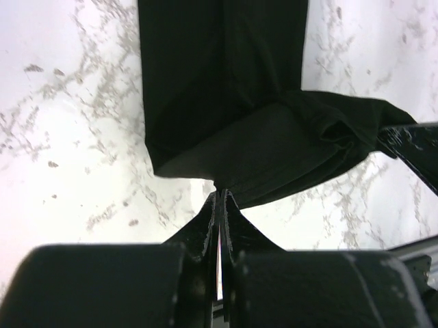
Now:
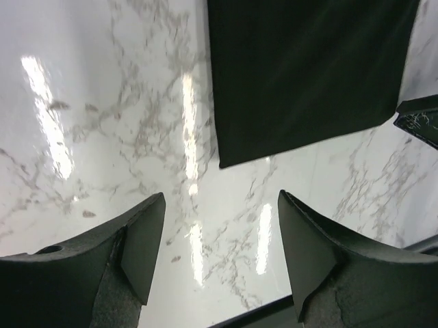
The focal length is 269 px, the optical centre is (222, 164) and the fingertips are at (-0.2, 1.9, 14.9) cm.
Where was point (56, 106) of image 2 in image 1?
[31, 69]
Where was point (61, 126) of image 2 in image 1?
[34, 84]
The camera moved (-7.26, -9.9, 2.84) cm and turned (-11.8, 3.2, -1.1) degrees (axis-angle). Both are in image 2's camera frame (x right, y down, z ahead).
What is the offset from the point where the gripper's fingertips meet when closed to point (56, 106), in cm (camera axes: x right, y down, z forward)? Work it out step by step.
Match in image 1: (31, 69)
Lens distortion: small
With the camera's turn undone = (31, 69) rotated by (11.8, -3.2, 1.1) degrees = (-12, -10)
Disparity in y = -10 - 106 = -116 px
Pixels from centre = -10 - 164 = -174 px
Depth = (focal length * move down - pixels from centre * move ahead) / disparity = (269 * (-9.9) - (-174) * 2.84) / (-116) = (-2663.1 - (-494.16)) / (-116) = -2168.94 / (-116) = 18.7 cm
Right of the camera: about -11.7 cm
Down from the camera: about -4.1 cm
Offset = (right, down, depth) - fingertips = (-11.7, -4.1, 18.7) - (-0.2, 1.9, 14.9) = (-11.5, -6.0, 3.8) cm
Between the fingers? no
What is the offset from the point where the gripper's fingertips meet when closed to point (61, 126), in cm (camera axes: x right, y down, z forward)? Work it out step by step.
Match in image 1: (34, 84)
Lens distortion: small
With the camera's turn undone = (34, 84) rotated by (11.8, -3.2, 1.1) degrees = (-6, 9)
Disparity in y = 9 - 126 = -117 px
Pixels from centre = 9 - 164 = -155 px
Depth = (focal length * move down - pixels from centre * move ahead) / disparity = (269 * (-9.9) - (-155) * 2.84) / (-117) = (-2663.1 - (-440.2)) / (-117) = -2222.9 / (-117) = 19.0 cm
Right of the camera: about -11.6 cm
Down from the camera: about -2.8 cm
Offset = (right, down, depth) - fingertips = (-11.6, -2.8, 19.0) - (-0.2, 1.9, 14.9) = (-11.4, -4.7, 4.1) cm
Between the fingers? no
